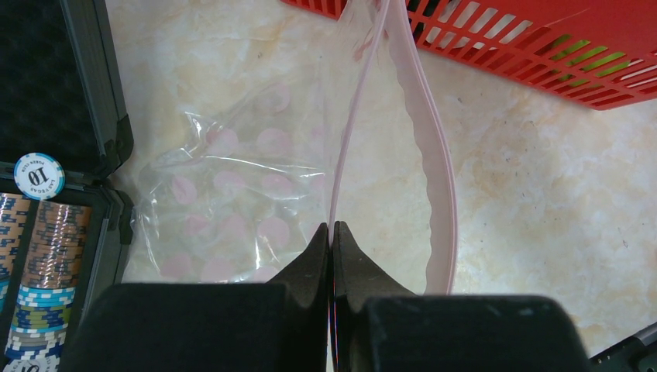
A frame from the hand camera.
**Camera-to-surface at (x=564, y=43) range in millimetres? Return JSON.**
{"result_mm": 273}

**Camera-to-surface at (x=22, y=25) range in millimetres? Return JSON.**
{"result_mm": 240}

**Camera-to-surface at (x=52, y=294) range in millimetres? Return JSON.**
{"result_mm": 266}

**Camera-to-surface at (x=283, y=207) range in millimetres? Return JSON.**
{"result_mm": 346}

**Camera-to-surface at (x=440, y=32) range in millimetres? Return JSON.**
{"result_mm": 316}

